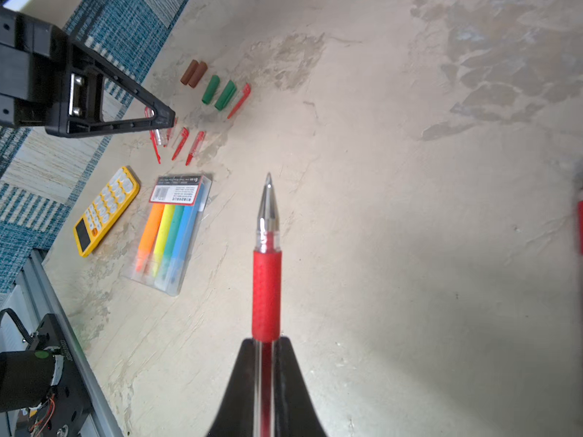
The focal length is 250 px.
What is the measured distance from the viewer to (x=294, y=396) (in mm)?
68

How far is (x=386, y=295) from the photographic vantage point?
190mm

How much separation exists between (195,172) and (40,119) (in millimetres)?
175

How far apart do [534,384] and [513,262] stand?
62mm

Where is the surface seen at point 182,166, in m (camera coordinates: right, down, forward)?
(-0.160, -0.070, 0.343)

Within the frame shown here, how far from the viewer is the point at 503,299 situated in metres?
0.165

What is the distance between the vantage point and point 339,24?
29.9cm

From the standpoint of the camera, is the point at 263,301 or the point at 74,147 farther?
the point at 74,147

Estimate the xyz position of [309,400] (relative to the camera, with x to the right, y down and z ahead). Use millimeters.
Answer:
(4, 45, 68)

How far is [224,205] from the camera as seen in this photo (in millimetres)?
284

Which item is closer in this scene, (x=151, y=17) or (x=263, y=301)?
(x=263, y=301)

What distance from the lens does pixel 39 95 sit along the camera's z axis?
0.479 ft

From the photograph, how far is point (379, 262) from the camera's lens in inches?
7.80

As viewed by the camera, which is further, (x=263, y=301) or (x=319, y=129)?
(x=319, y=129)

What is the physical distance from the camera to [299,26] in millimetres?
329

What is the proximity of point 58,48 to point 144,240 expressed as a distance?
0.209 metres

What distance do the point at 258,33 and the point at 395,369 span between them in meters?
0.424

